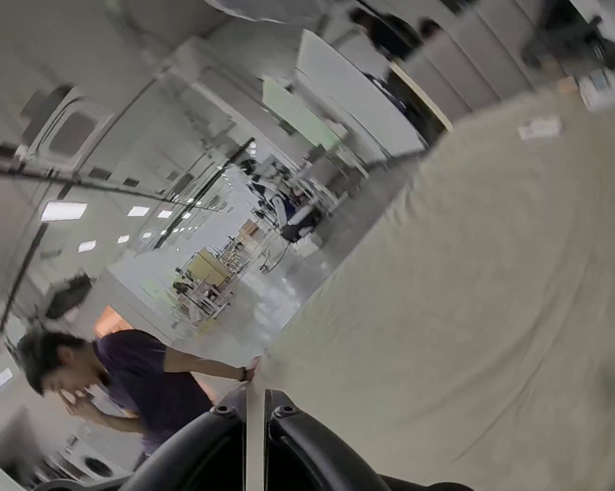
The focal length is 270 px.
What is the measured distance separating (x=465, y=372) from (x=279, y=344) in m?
0.674

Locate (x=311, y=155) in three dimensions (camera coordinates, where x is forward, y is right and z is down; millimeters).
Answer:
(3792, 92, -1291)

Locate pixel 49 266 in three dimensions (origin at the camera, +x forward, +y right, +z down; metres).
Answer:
(4.866, -6.712, 0.356)

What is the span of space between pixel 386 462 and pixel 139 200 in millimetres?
7826

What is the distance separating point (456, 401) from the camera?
0.296 m

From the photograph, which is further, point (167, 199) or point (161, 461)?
point (167, 199)

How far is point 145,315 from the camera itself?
593.1 cm

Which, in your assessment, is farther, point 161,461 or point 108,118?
point 108,118

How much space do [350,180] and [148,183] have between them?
5.383m

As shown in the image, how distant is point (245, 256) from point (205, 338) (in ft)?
8.834

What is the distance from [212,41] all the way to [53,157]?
5719 mm

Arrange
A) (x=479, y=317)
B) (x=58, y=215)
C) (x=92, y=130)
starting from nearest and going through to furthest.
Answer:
(x=479, y=317)
(x=92, y=130)
(x=58, y=215)

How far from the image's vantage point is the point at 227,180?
7.147 metres

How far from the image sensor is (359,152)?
410.8 centimetres

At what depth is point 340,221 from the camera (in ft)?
11.262

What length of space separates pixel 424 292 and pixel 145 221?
7.687 metres

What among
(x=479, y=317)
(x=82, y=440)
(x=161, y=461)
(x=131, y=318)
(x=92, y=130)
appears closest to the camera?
(x=161, y=461)

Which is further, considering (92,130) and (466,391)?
(92,130)

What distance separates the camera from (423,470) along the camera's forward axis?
0.803 ft

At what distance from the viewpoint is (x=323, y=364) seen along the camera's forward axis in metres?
0.611

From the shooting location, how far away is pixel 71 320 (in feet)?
17.282

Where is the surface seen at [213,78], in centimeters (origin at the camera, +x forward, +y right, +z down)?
(528.2, -195.9, -395.0)

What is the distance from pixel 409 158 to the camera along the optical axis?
10.164 ft
